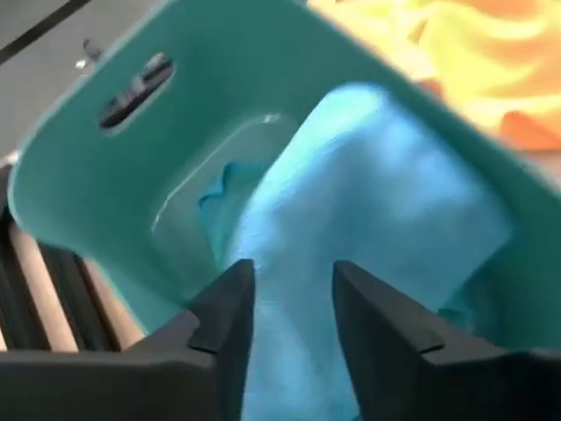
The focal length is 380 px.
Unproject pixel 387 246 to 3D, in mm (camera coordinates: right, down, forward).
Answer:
(45, 15, 161)

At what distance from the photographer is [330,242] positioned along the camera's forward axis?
6.18 inches

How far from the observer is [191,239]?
29.4cm

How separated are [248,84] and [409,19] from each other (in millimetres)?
126

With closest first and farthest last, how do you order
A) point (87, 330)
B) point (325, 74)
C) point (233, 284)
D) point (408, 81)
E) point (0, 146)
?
point (233, 284), point (408, 81), point (325, 74), point (87, 330), point (0, 146)

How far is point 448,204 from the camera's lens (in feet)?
0.53

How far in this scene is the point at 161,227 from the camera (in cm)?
29.7

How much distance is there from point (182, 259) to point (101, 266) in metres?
0.07

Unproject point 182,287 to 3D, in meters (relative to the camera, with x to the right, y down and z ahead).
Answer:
(-0.074, 0.058, 0.284)

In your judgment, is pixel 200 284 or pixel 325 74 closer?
pixel 325 74

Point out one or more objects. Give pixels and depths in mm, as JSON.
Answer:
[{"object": "bright blue towel", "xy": [366, 200], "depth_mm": 159}]

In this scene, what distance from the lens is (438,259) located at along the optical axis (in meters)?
0.17

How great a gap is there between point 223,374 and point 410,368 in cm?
3.1

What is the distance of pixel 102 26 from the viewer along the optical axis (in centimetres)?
150.8

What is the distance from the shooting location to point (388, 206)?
16.0 cm

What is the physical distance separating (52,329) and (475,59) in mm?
386

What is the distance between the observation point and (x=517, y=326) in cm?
21.2

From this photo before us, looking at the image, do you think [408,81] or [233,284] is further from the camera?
[408,81]
